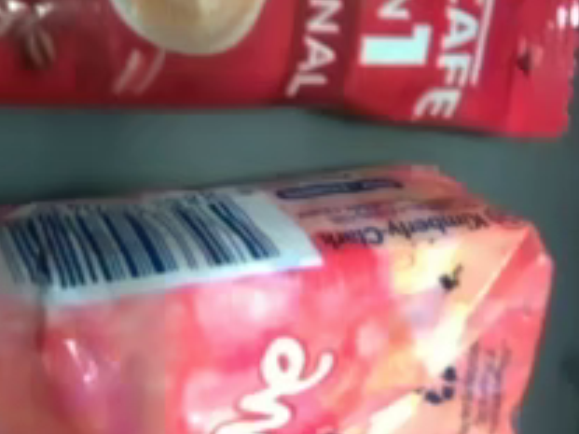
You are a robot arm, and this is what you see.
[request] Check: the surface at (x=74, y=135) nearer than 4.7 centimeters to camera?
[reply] no
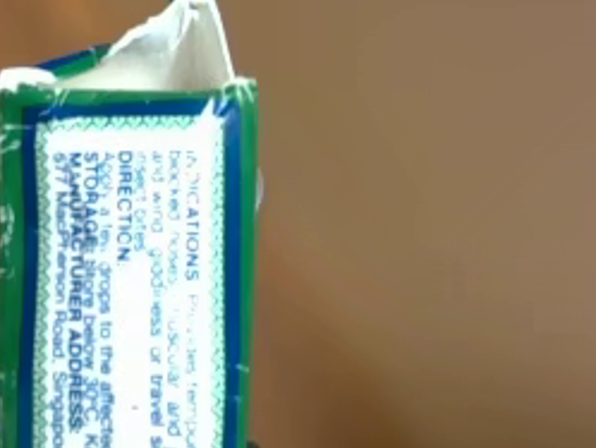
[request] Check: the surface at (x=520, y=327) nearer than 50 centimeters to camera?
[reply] no
